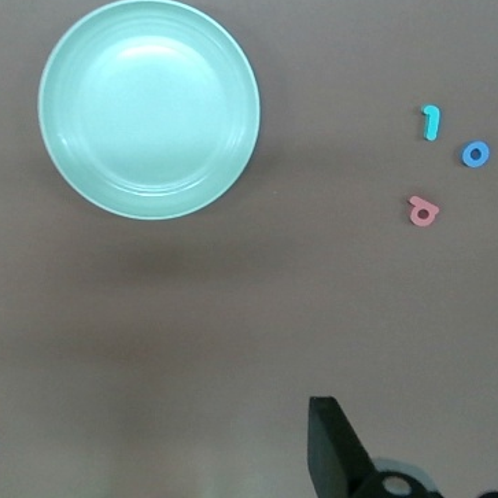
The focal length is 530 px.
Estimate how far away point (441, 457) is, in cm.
61.1
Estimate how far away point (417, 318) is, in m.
0.561
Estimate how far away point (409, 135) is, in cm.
50.6
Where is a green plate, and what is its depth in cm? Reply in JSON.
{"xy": [151, 110], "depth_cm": 49.6}
